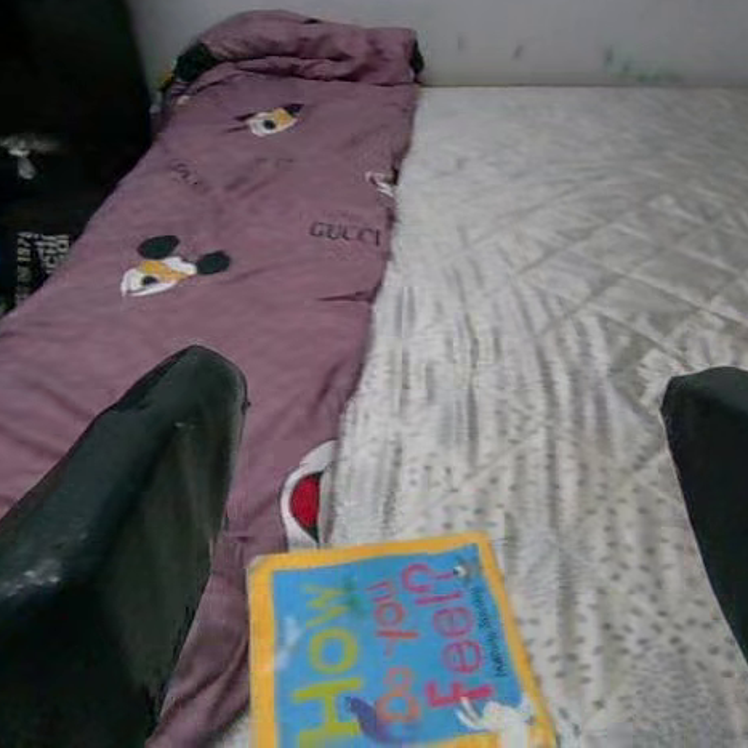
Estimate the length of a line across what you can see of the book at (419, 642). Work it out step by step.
True size ≈ 18.7 cm
Opposite edges: (255, 644), (521, 641)
Apparent size = √((521 - 255)² + (644 - 641)²) = 266 px
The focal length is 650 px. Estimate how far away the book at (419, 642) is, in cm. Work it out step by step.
Depth = focal length · true size / apparent size = 650 · 18.7 / 266 = 45.7 cm
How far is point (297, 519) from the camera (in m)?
0.52
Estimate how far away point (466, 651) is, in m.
0.46
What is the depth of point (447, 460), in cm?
59.9
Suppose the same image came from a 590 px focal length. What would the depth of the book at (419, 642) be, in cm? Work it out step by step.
Depth = focal length · true size / apparent size = 590 · 18.7 / 266 = 41.5 cm
